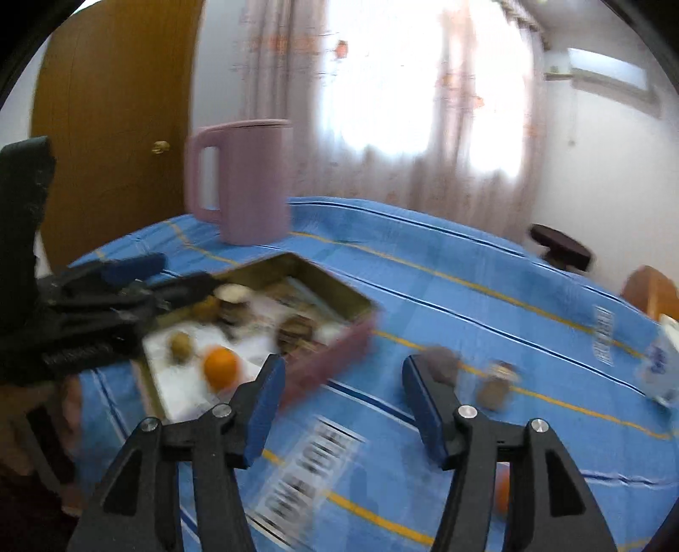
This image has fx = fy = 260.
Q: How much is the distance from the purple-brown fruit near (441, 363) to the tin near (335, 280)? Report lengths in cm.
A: 13.2 centimeters
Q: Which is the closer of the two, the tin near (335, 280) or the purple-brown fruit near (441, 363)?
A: the purple-brown fruit
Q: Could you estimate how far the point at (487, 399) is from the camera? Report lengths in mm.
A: 179 millimeters
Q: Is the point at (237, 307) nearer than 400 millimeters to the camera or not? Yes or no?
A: yes
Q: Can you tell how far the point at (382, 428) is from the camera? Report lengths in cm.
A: 16.9 centimeters
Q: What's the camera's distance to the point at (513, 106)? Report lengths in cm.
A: 125.1 centimeters
